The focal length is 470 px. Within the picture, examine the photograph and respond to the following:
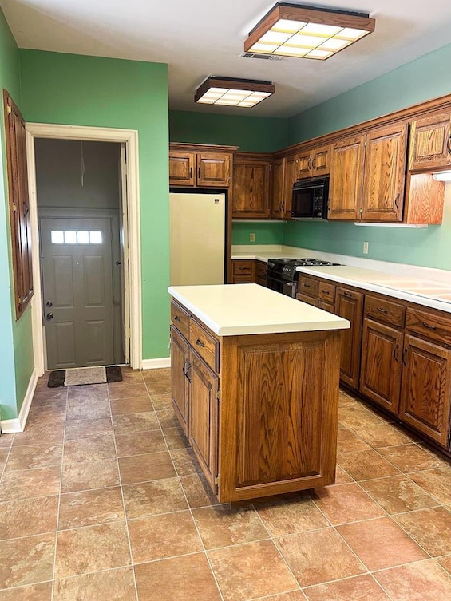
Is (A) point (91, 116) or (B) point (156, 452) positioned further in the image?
(A) point (91, 116)

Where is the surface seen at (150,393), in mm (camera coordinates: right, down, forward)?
(-593, 737, 3749)

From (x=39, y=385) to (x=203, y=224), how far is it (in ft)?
7.44

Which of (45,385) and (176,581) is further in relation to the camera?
(45,385)

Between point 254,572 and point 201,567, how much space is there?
0.21 m

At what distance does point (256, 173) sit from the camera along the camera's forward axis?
5752mm

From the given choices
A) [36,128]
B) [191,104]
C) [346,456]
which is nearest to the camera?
[346,456]

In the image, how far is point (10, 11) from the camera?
2.97 m

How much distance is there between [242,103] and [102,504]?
407cm

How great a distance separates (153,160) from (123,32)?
1054mm

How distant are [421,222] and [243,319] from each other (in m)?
2.00

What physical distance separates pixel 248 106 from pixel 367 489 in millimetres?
4043

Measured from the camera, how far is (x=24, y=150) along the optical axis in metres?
3.67

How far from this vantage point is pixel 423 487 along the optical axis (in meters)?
2.48

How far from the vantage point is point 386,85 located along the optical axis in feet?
13.3

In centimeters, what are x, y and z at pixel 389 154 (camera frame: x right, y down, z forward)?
(125, -111, 352)

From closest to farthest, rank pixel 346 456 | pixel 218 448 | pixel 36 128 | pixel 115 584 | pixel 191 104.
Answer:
pixel 115 584 → pixel 218 448 → pixel 346 456 → pixel 36 128 → pixel 191 104

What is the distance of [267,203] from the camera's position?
19.1 ft

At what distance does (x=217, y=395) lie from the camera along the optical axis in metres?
2.13

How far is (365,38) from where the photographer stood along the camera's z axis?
3.26 m

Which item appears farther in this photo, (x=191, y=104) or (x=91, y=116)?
(x=191, y=104)

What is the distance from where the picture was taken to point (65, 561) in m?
1.93

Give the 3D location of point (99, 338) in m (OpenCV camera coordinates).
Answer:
(-1.53, 0.45, 5.74)
